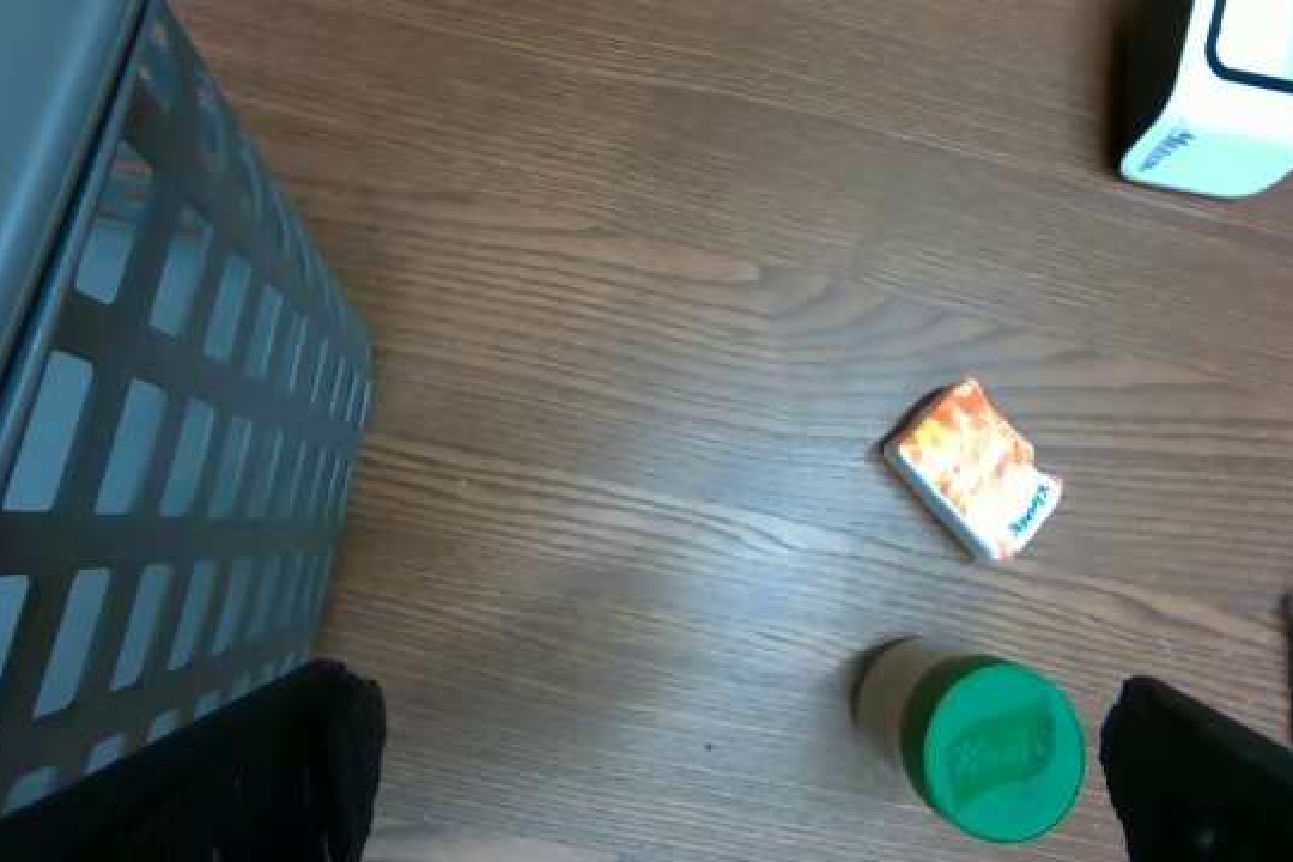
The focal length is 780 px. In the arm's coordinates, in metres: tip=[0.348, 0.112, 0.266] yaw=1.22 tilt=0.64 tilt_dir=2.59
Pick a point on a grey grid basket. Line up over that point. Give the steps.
Grey grid basket: pixel (168, 386)
Spot straight below the gripper: (642, 600)
Gap right in the picture ≈ -0.105 m
Gap up in the picture ≈ 0.051 m
Picture right, in the arm's axes = (cos(yaw), sin(yaw)) = (cos(1.22), sin(1.22)) = (0.344, 0.939)
Picture up, in the arm's axes = (-sin(yaw), cos(yaw)) = (-0.939, 0.344)
Move = gap right · picture right + gap up · picture up = -0.105 · (0.344, 0.939) + 0.051 · (-0.939, 0.344) = (-0.084, -0.081) m
Goal = tip + move = (0.348, 0.112) + (-0.084, -0.081) = (0.264, 0.031) m
Distance to move = √((-0.084)² + (-0.081)²) = 0.117 m
Lined up before moving (within 0.02 m)? 0.117 ≥ 0.02, so no
